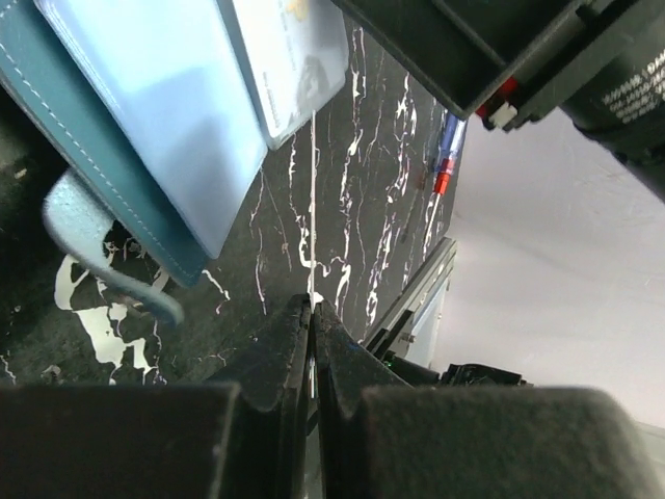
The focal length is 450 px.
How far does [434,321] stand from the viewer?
73.3 cm

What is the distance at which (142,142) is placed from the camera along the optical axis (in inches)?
5.12

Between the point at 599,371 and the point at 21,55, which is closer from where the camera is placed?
the point at 21,55

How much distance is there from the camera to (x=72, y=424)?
0.103 feet

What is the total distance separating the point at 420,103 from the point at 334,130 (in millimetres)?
161

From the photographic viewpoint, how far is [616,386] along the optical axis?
2.226 feet

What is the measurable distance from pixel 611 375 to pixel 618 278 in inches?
6.55

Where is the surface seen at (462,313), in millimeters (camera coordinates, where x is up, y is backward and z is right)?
(-107, -755, 217)

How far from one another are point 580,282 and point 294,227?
0.537 m

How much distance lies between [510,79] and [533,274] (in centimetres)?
55.0

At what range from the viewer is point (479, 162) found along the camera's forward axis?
2.039 ft

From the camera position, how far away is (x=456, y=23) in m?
0.166

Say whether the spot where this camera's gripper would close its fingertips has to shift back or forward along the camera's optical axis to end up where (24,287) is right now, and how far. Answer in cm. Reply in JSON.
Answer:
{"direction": "back", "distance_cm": 2.4}

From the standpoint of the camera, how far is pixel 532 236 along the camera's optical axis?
643mm

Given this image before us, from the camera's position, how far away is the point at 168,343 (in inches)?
7.31

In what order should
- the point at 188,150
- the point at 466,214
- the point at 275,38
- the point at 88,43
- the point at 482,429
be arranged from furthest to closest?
the point at 466,214 → the point at 275,38 → the point at 188,150 → the point at 88,43 → the point at 482,429

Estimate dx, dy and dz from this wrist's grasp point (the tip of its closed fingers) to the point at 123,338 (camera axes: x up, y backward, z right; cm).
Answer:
(-1.4, -1.4, -7.0)

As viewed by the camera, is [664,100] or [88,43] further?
[664,100]

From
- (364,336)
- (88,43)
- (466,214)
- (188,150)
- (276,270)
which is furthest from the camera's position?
(466,214)

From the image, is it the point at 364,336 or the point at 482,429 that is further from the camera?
the point at 364,336

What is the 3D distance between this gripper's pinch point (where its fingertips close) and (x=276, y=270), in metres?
0.104

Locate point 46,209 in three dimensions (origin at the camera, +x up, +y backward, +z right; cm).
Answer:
(1.1, -11.8, -7.7)

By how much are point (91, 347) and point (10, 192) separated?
0.200ft

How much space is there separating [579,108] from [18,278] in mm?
214

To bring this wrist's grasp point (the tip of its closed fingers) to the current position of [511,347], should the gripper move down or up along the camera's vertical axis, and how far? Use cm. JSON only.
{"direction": "down", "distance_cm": 14.2}

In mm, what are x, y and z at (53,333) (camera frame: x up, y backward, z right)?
(-26, -137, -87)

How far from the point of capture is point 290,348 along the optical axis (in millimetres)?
98
